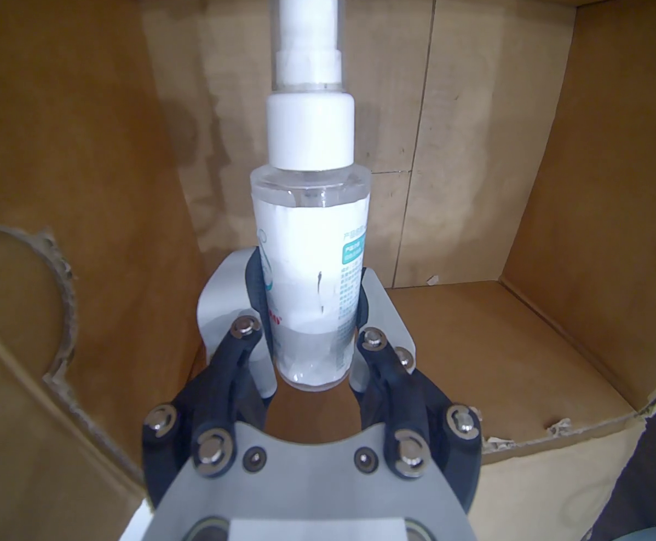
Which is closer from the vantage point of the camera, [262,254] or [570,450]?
[262,254]

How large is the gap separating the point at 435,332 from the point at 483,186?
0.127 meters

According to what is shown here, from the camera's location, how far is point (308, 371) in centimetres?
11.1

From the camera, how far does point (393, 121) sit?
18.8cm

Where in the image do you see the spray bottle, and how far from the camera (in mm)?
(311, 236), 78 mm

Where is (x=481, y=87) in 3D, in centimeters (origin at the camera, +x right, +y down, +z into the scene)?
(10.8, -12.9, 18.3)

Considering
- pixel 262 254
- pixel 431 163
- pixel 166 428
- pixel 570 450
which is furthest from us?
pixel 431 163

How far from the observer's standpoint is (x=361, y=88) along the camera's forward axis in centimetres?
17.5

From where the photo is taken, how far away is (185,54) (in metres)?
0.149

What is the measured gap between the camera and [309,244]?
0.079 metres

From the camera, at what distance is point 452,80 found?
0.587 feet

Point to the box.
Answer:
(601, 201)

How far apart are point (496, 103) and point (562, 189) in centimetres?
8.4

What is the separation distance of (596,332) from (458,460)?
199mm

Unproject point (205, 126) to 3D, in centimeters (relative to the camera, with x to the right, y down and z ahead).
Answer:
(-8.3, -9.8, 17.0)

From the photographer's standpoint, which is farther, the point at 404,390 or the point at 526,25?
the point at 526,25

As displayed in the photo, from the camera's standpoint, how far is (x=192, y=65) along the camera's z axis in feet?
0.499

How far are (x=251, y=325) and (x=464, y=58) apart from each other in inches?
8.57

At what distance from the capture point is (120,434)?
0.100 metres
